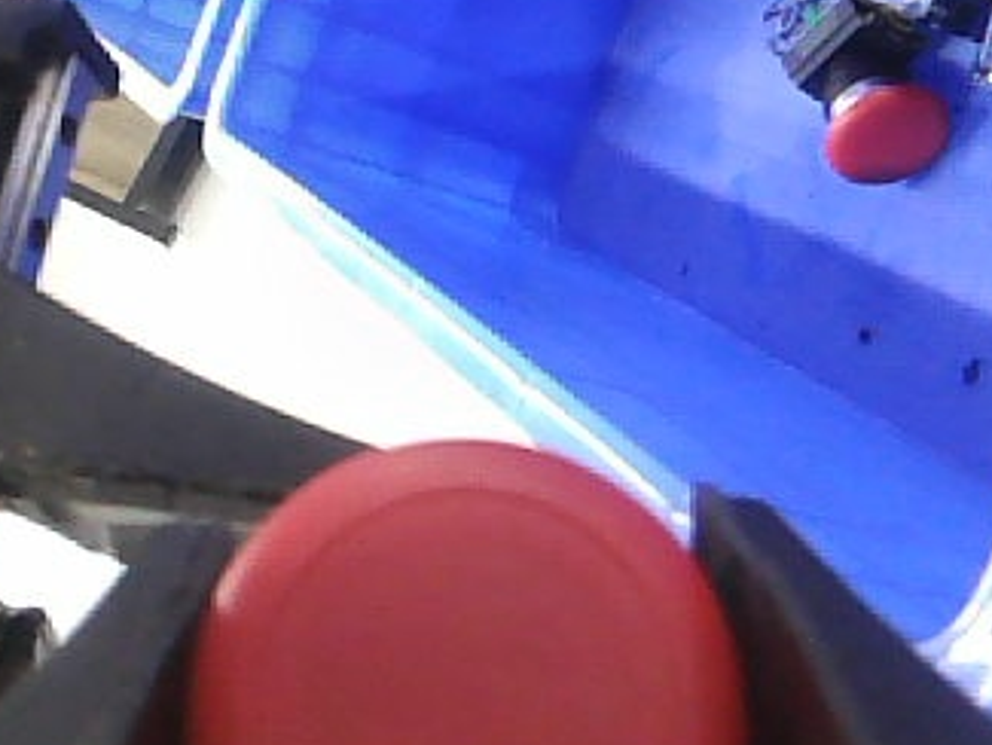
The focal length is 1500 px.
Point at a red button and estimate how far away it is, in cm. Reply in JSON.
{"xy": [474, 728], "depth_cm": 9.2}
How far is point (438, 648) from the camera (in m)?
0.094
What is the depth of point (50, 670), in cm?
9.0
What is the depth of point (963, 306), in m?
0.450
